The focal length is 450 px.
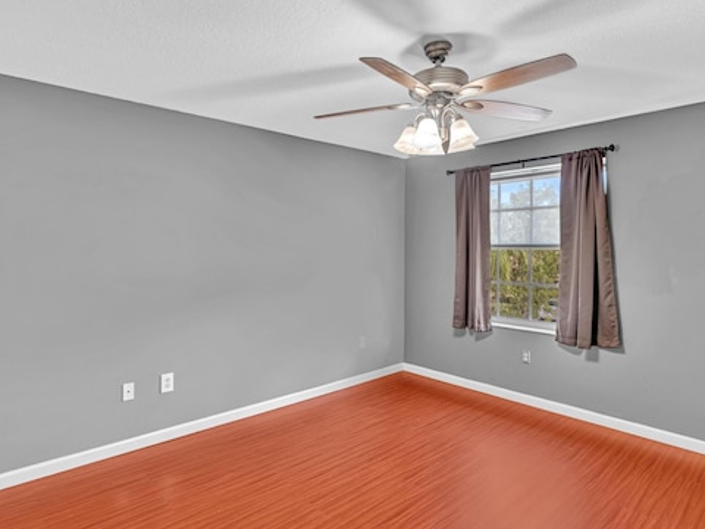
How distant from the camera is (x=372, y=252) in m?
4.82

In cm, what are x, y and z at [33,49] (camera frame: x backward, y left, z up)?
(-225, 164, 110)

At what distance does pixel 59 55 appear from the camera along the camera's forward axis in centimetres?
232

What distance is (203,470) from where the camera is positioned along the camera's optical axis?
115 inches

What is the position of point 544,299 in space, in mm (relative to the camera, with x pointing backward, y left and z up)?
(-4303, -1796, -323)

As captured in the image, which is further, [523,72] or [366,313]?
[366,313]

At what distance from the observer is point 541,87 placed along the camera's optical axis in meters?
2.90

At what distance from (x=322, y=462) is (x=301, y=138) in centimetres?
271

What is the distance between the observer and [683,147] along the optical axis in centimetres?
331

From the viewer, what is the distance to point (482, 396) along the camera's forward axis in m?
4.41

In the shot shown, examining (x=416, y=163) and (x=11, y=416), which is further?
(x=416, y=163)

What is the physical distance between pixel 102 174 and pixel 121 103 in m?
0.52

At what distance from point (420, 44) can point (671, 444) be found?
3.33 meters

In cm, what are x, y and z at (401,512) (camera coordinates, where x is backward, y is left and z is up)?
(-250, -27, -136)

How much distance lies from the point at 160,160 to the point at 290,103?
104 cm

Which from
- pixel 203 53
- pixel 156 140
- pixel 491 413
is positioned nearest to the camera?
pixel 203 53

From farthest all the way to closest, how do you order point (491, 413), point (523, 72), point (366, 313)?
point (366, 313), point (491, 413), point (523, 72)

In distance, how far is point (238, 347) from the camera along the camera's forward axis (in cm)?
373

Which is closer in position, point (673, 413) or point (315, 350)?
point (673, 413)

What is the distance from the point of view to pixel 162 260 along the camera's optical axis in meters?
3.26

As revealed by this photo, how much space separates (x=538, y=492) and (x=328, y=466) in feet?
4.23

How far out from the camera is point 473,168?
447cm

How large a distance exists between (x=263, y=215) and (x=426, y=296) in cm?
209
